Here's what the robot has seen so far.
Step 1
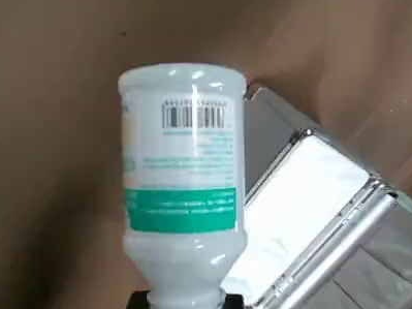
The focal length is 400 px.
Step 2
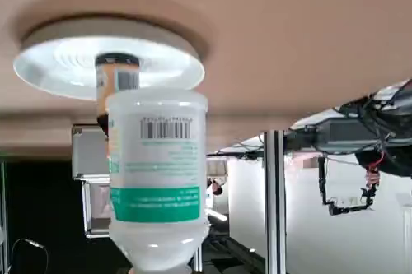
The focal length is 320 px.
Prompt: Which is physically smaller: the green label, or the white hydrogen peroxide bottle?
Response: The green label

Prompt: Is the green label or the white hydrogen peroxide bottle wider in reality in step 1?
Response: The white hydrogen peroxide bottle

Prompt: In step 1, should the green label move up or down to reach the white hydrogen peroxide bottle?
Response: Up

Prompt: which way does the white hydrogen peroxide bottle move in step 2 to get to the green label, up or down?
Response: Down

